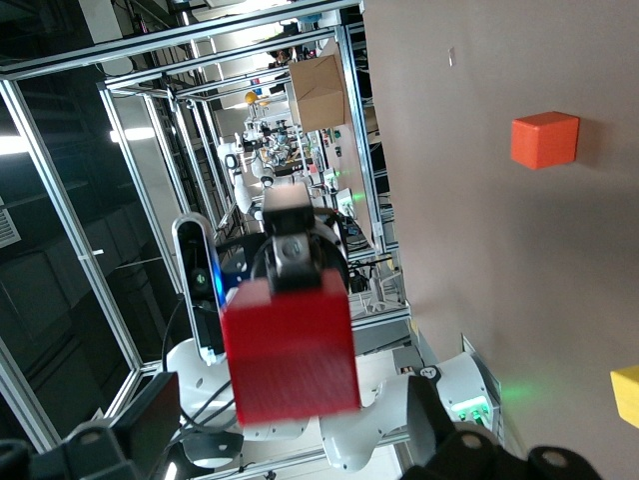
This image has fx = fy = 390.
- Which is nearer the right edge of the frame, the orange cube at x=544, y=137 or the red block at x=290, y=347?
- the orange cube
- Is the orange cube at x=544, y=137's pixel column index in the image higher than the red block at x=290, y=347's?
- yes
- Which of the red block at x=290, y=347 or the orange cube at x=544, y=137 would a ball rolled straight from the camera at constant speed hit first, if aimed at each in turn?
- the red block
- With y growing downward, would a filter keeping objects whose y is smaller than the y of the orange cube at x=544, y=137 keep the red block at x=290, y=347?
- no
